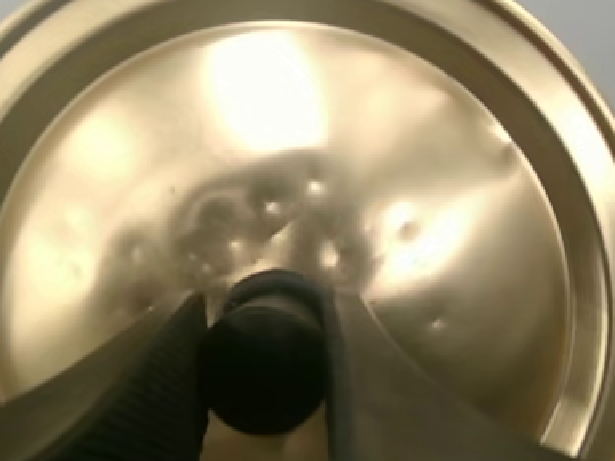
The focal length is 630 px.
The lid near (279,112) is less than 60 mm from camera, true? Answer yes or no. No
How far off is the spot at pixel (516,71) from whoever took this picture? Depth: 128 mm.
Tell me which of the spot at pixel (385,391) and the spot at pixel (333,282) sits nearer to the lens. The spot at pixel (385,391) is nearer the lens.
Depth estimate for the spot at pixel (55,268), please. Roughly 143 mm from the viewpoint.
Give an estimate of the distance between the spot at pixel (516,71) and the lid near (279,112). I get 52 mm.
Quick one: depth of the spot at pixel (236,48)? Estimated at 137 mm.
